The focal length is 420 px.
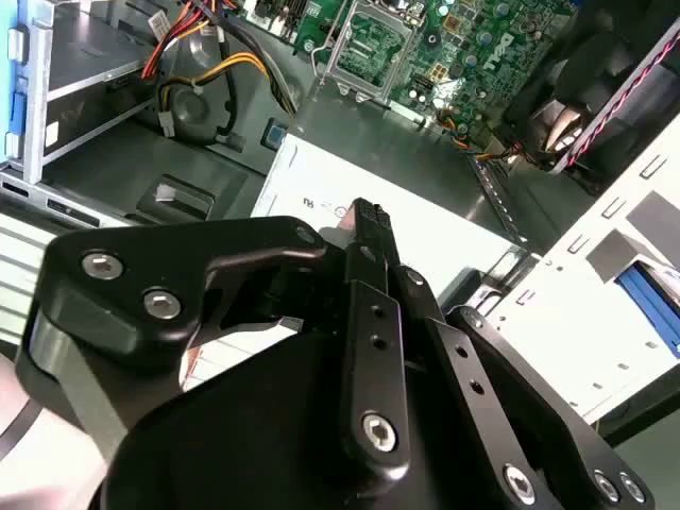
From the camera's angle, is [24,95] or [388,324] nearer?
[388,324]

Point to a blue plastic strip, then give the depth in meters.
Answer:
(650, 303), 0.328 meters

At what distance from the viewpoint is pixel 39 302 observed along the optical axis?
0.230 ft

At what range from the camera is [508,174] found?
0.997ft

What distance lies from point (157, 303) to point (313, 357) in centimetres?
3.1

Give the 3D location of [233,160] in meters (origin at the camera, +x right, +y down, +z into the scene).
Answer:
(-0.090, -0.079, 0.360)

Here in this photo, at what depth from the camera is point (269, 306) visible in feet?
0.364

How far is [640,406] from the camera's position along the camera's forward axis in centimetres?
170.3

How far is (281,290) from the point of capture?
0.111 meters

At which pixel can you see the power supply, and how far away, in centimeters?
(425, 159), 26.3 centimeters

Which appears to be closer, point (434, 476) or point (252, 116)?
point (434, 476)

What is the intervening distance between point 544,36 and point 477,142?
8.2 centimetres

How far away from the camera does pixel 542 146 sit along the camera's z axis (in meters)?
0.227

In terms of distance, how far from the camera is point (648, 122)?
0.576ft

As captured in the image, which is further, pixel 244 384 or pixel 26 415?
pixel 26 415

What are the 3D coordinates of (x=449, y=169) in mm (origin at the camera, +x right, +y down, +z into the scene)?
(72, -54, 273)

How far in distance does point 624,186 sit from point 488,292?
0.262 ft

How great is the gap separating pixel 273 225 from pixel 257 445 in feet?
0.202

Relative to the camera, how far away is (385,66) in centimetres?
30.2
